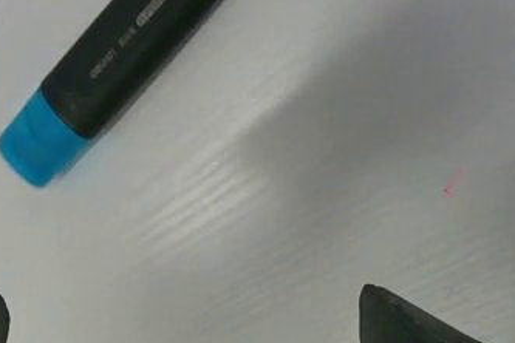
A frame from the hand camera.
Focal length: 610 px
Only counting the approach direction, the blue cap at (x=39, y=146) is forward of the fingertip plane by 8.4 centimetres.
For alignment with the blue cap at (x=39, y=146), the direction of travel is left.
